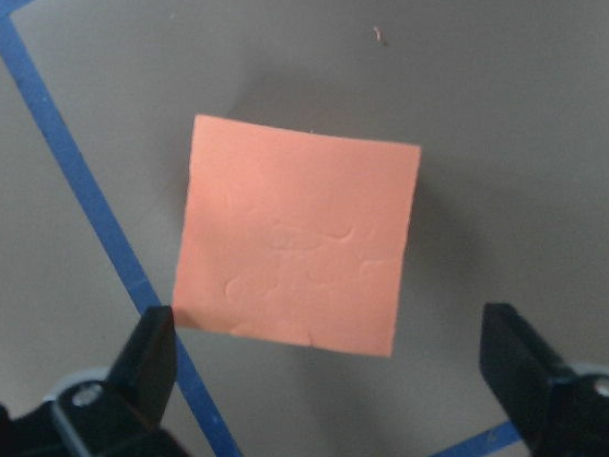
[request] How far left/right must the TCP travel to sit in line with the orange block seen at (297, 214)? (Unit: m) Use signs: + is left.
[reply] 0.009
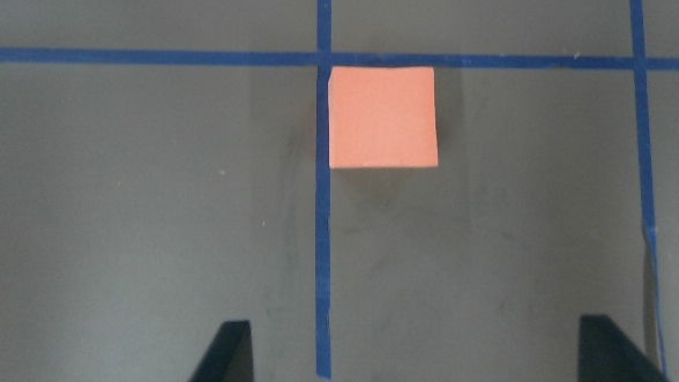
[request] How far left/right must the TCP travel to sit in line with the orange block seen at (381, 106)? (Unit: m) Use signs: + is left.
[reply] 0.008
